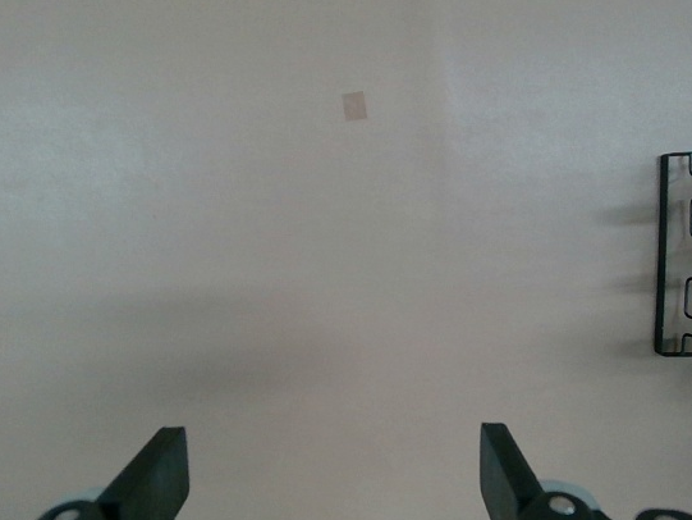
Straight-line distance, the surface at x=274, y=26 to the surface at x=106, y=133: 21.7 centimeters.
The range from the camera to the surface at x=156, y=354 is 57.3 centimeters.
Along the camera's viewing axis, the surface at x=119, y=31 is 53.4 centimeters out.
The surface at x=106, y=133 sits 54.7 centimeters from the camera.
